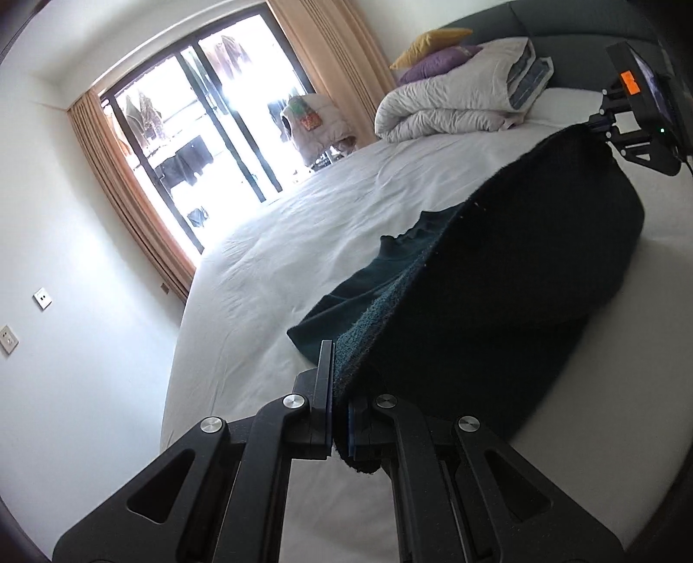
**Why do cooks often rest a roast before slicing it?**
Resting a roast helps the meat keep more of its juices when it is cut.

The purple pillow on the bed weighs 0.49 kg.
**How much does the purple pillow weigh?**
The purple pillow weighs 0.49 kg.

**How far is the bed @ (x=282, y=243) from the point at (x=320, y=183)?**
They're about 60.9 cm apart.

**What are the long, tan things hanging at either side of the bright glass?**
They are curtains.

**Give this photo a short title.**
Robot grippers handling dark cloth

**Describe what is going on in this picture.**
Two robot grippers are holding a dark piece of fabric over a bed with white sheets, in a room where clothes hang outside the window.

